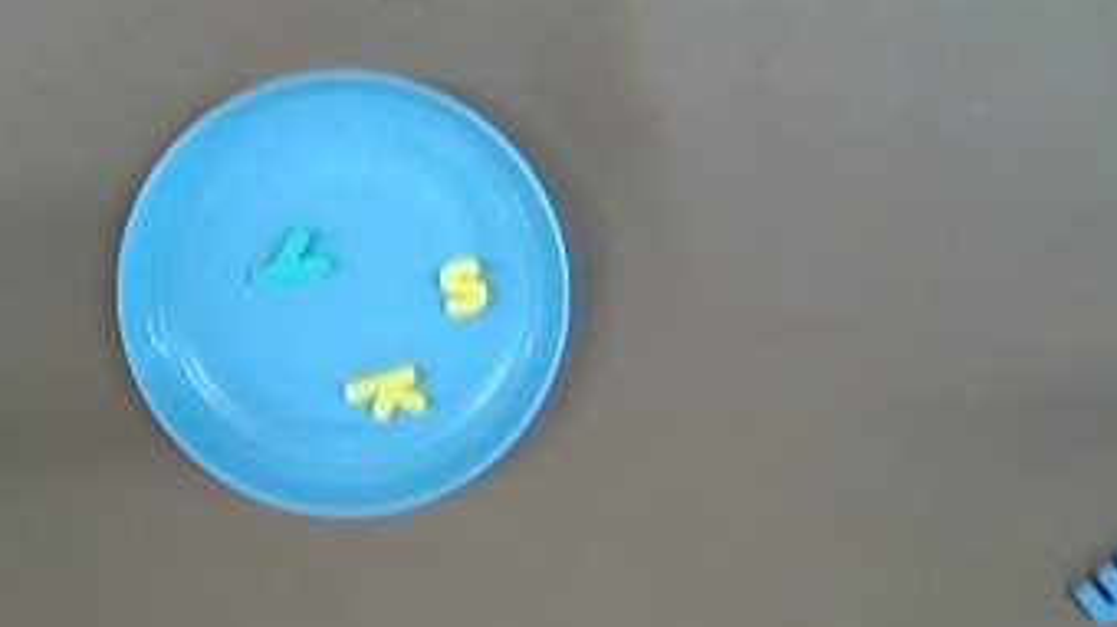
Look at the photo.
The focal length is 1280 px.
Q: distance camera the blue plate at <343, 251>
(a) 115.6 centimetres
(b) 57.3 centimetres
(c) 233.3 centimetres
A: b
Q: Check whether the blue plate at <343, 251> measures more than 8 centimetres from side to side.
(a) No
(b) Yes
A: b
